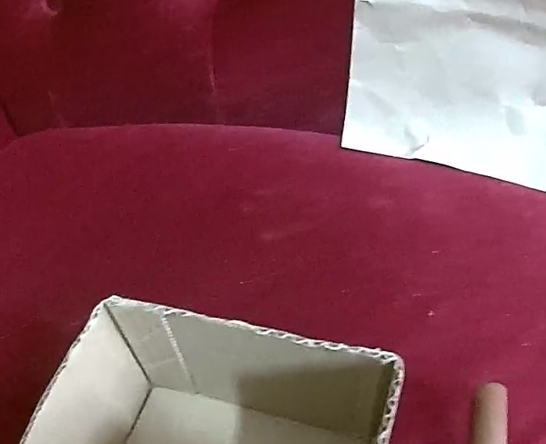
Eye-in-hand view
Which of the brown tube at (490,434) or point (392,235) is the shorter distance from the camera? The brown tube at (490,434).
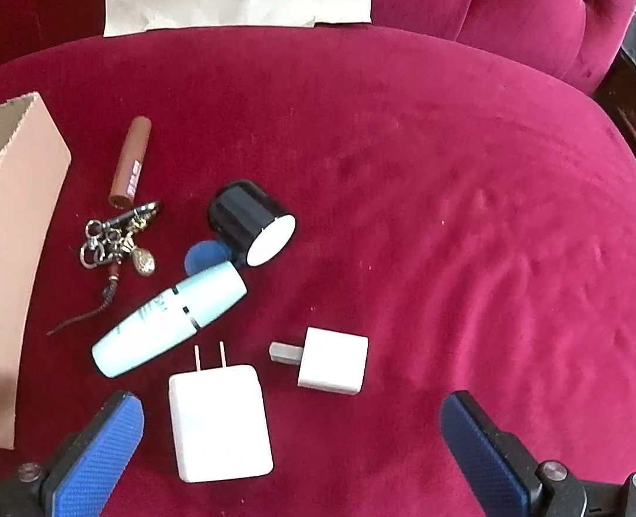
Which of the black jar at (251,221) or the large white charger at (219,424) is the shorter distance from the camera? The large white charger.
